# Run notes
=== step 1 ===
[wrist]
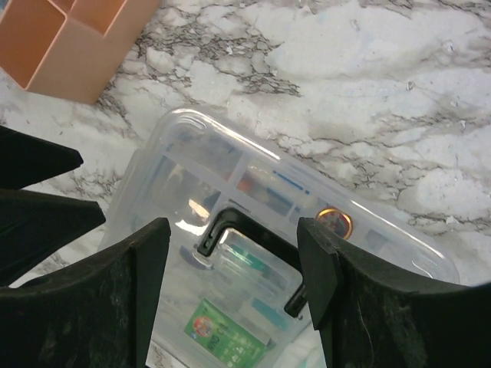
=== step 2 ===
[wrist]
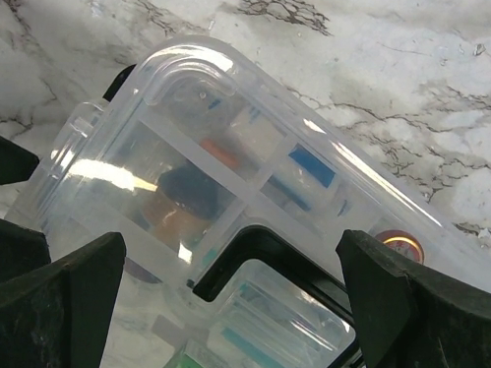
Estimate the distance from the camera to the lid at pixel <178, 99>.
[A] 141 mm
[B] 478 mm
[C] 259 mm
[A] 141 mm

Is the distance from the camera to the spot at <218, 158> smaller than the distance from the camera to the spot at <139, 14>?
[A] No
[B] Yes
[B] Yes

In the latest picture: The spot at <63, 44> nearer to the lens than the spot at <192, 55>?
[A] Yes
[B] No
[B] No

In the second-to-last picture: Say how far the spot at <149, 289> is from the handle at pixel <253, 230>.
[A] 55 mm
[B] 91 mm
[B] 91 mm

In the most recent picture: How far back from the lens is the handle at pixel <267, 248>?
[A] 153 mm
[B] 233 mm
[A] 153 mm

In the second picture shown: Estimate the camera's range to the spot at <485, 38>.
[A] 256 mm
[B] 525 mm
[A] 256 mm

